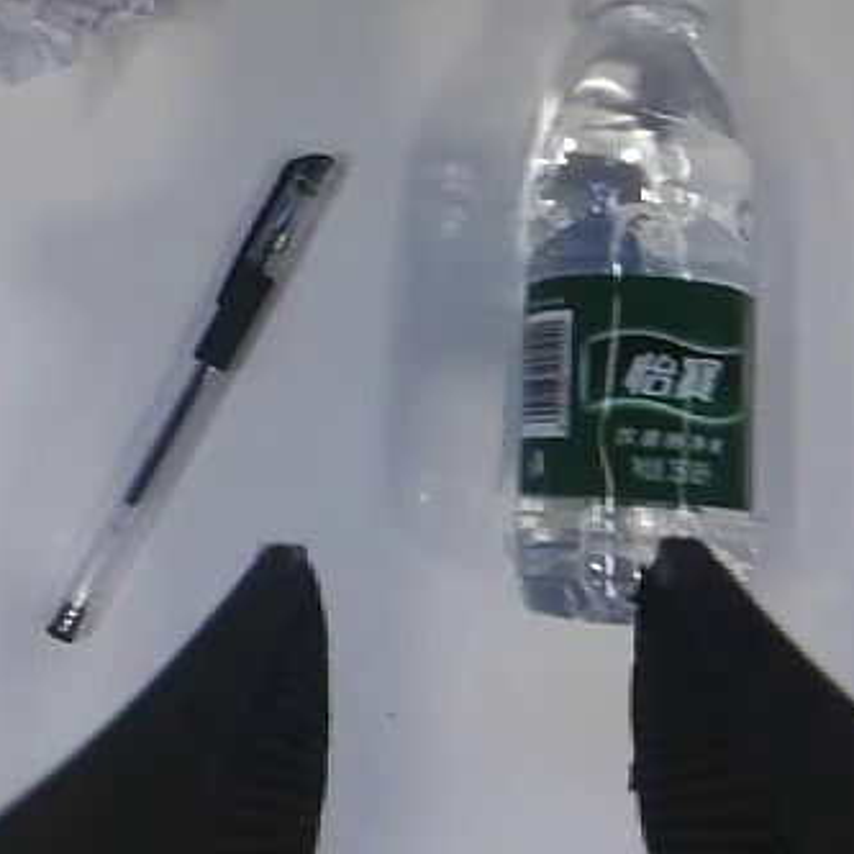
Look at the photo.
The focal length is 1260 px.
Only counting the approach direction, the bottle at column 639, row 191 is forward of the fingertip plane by 0.198 meters.
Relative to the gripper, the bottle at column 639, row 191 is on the right.
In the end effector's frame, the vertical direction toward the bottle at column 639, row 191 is down.
